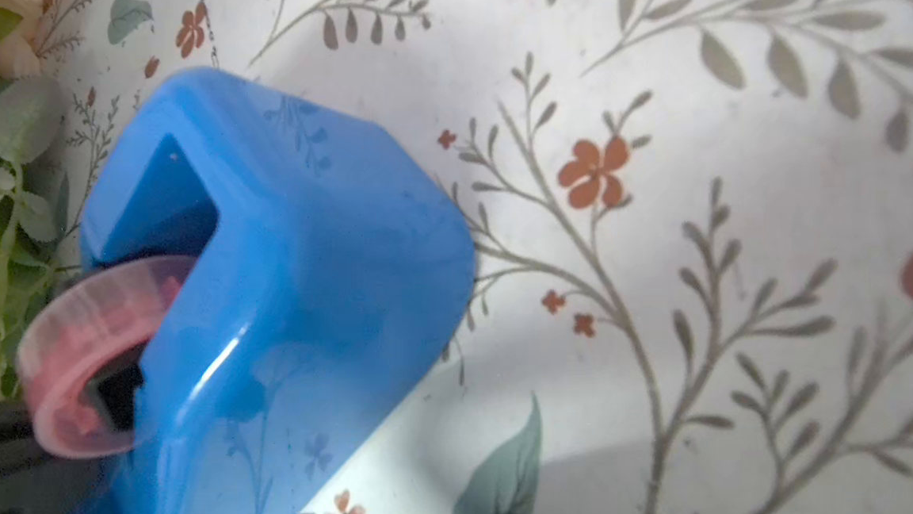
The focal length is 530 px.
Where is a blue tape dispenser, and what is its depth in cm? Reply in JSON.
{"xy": [264, 311], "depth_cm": 7.4}
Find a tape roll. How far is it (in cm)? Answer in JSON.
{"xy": [100, 321], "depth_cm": 8.5}
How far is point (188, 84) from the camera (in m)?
0.09
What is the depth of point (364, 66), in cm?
13.3
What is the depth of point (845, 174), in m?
0.08
